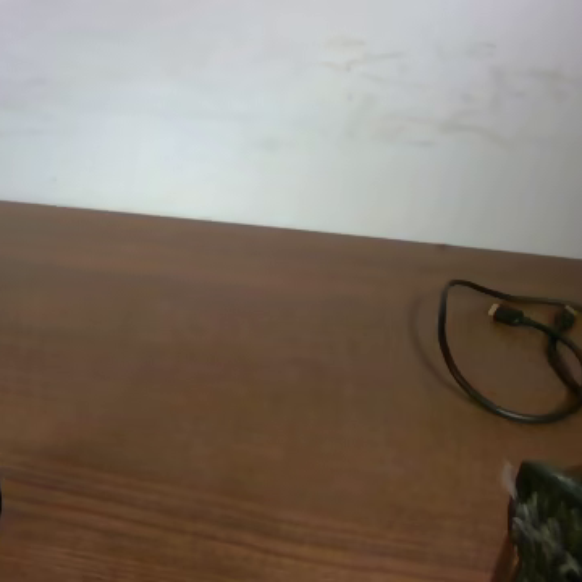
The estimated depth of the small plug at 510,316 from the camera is 468 millimeters.
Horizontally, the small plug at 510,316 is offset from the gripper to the right.
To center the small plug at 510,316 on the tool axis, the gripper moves 222 millimeters right and 144 millimeters down.
